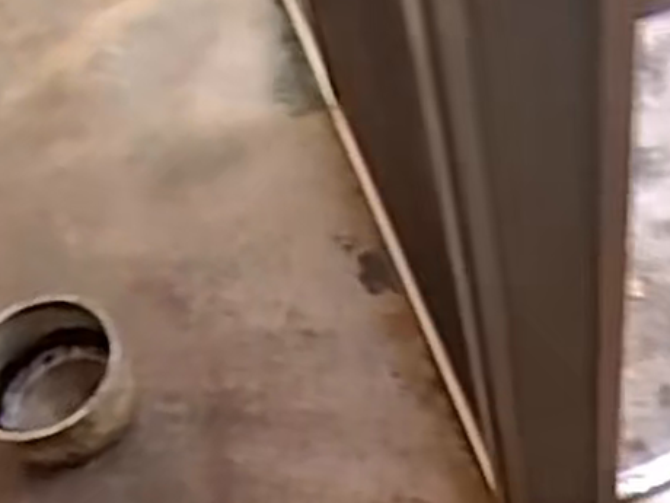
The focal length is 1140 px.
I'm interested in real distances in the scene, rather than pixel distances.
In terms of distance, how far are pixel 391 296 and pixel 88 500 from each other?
50.4 cm

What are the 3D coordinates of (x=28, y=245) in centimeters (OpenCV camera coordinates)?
(-45.5, -0.8, 173.6)

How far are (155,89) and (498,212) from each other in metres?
1.152

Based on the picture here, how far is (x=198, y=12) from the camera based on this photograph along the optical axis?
6.533 ft

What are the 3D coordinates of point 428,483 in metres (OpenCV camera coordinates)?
(0.125, 0.308, 1.498)

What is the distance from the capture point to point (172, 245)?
1786mm

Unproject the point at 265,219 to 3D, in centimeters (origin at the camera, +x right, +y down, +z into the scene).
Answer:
(-10.4, -4.8, 174.2)

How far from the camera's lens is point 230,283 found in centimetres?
167.1

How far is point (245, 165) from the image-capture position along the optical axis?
1.837m

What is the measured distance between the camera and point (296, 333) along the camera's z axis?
5.383 ft

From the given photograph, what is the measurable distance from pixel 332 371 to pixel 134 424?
0.284m

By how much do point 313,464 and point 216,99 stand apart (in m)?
0.682

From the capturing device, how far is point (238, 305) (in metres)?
1.664

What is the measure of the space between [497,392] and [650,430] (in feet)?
1.880

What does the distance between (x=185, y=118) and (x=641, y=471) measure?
36.56 inches

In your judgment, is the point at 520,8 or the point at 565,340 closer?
the point at 520,8

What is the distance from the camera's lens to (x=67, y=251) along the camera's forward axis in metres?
1.734

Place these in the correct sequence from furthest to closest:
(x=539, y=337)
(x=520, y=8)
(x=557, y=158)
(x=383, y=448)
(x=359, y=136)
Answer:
(x=359, y=136) → (x=383, y=448) → (x=539, y=337) → (x=557, y=158) → (x=520, y=8)

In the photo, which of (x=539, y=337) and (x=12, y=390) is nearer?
(x=539, y=337)

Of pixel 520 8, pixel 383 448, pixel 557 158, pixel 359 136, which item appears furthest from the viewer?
pixel 359 136

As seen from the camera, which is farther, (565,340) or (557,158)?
(565,340)

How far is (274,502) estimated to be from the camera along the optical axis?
149.2cm

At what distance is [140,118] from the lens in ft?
6.213
